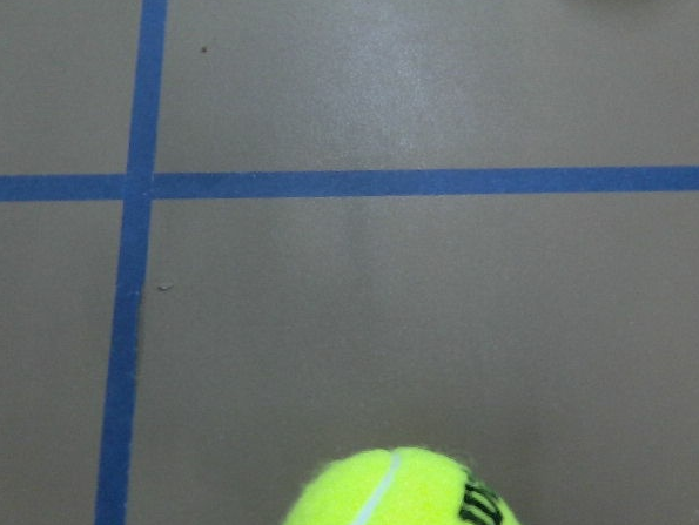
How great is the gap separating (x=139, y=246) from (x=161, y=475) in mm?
84

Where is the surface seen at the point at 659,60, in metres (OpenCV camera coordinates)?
(0.133, -0.086, 0.230)

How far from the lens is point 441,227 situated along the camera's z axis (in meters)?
0.211

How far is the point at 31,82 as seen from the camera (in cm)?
22.6

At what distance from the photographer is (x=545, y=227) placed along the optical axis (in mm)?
211

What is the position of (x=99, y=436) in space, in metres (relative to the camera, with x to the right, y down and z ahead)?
(-0.088, 0.061, 0.191)

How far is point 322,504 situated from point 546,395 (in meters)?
0.106

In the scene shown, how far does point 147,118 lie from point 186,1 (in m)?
0.057

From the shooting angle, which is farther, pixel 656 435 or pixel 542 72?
pixel 542 72

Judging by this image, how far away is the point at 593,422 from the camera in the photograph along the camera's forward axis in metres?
0.193

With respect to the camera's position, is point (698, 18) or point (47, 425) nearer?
point (47, 425)

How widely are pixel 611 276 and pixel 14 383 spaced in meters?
0.224

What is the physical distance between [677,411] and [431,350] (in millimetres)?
90

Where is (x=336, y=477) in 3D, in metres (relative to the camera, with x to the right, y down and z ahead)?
(-0.003, 0.052, 0.130)

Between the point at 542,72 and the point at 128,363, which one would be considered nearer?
the point at 128,363

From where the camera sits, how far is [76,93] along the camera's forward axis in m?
0.225

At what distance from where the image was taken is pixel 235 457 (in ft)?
0.620

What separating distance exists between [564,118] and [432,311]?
0.099m

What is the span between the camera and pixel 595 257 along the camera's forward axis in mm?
208

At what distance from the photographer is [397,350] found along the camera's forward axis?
0.199m

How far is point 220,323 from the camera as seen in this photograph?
0.659 ft
